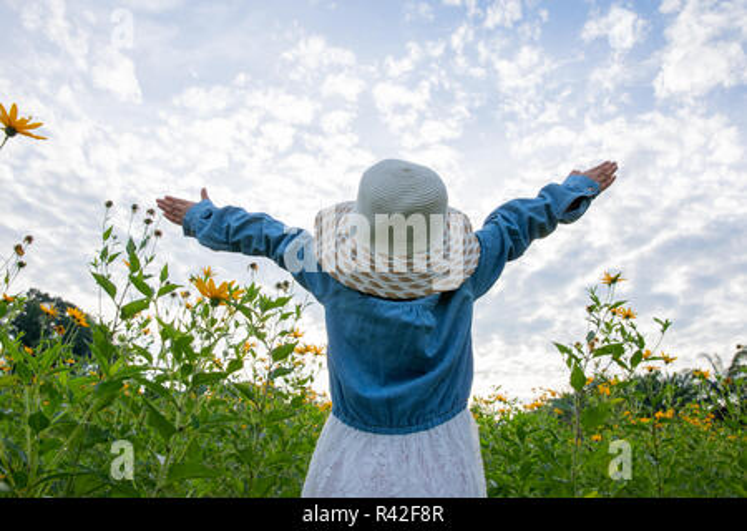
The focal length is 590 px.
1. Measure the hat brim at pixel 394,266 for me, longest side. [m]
0.337 m.
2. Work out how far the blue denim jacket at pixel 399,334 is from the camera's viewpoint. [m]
1.196 m.
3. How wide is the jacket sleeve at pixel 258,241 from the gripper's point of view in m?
0.098 m.
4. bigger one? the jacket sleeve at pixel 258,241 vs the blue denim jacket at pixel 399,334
The blue denim jacket.
